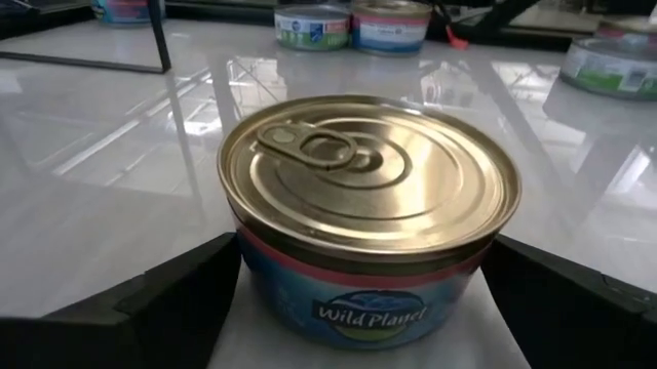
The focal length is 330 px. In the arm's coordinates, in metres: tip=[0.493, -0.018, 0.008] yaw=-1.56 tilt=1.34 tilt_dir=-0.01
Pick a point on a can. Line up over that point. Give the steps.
Can: pixel (371, 205)
Spot straight below the gripper: (362, 246)
Offset right in the image ≈ -0.002 m
Offset up in the image ≈ -0.015 m (measured parallel to the ground, though from here the point appears above the landing spot)
Image right, in the arm's axes = (cos(yaw), sin(yaw)) = (cos(-1.56), sin(-1.56)) = (0.011, -1.000)
Image up, in the arm's axes = (-sin(yaw), cos(yaw)) = (1.000, 0.011)
Move = offset right × image right + offset up × image up = -0.002 × (0.011, -1.000) + (-0.015) × (1.000, 0.011) = (-0.015, 0.002) m
Goal = tip + move = (0.493, -0.018) + (-0.015, 0.002) = (0.478, -0.016) m
Distance to move = √((-0.015)² + 0.002²) = 0.015 m
Lined up before moving (within 0.02 m)? 0.015 < 0.02, so yes
